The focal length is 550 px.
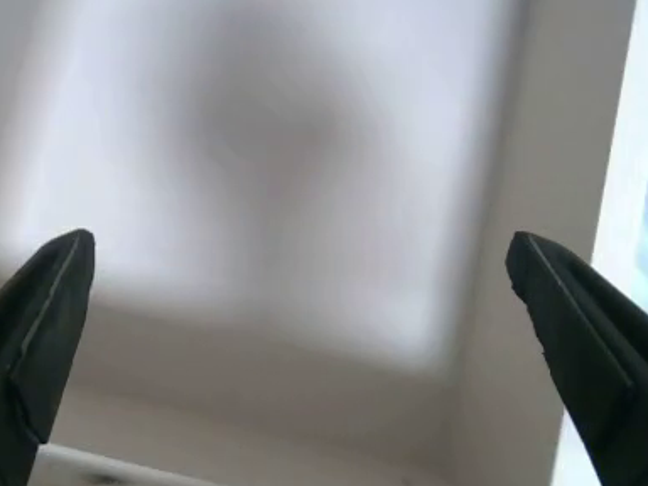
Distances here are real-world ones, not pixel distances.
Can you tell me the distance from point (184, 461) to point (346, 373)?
0.464ft

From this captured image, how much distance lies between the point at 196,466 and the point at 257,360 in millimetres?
116

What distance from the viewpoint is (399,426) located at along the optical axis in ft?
1.193

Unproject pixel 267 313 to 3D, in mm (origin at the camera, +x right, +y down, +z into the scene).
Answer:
(-38, 46, 358)

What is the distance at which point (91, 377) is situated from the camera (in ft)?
1.150

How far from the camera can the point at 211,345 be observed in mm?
356

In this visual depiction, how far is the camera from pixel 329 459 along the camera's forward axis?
0.318 meters

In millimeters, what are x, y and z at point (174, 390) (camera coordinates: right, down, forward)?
(-99, 98, 353)

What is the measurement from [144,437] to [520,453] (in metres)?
0.181

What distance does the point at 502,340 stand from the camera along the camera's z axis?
308 mm

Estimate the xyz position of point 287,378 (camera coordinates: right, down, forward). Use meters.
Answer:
(-0.025, 0.090, 0.362)

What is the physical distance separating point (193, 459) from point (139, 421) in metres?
0.058

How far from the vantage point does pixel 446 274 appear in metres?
0.368

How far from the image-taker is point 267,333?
36.1cm

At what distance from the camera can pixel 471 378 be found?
33.6 cm

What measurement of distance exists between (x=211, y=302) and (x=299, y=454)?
107 millimetres

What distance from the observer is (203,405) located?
0.356 m

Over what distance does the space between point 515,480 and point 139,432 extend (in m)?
0.183
